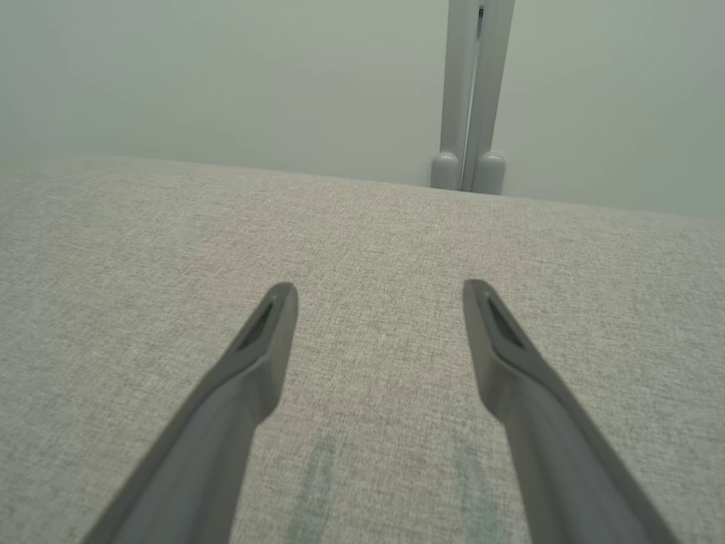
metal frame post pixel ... x=463, y=83
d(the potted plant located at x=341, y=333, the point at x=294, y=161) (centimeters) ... Not visible.
